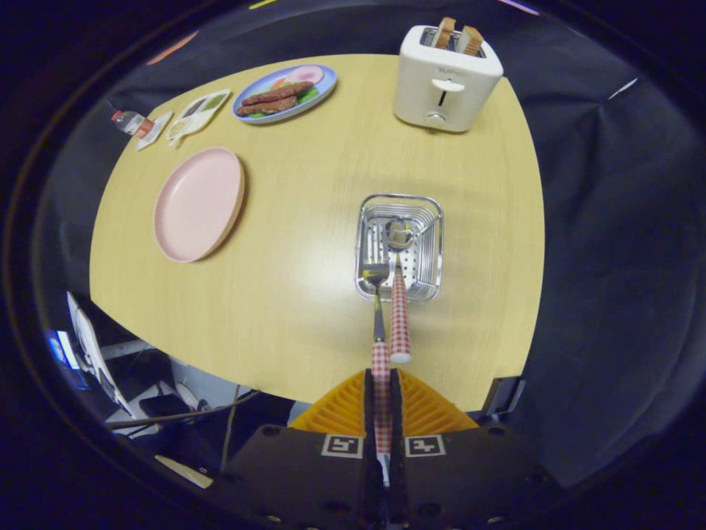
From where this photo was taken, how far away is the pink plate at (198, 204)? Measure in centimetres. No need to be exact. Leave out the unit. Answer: 33
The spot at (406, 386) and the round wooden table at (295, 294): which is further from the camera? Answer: round wooden table at (295, 294)
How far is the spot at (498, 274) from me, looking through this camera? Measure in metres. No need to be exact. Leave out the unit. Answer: 0.28
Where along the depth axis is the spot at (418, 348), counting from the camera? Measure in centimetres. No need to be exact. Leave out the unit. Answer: 28
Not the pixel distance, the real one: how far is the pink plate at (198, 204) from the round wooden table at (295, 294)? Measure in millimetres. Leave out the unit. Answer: 258
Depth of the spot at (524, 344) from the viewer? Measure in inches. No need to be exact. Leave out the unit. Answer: 10
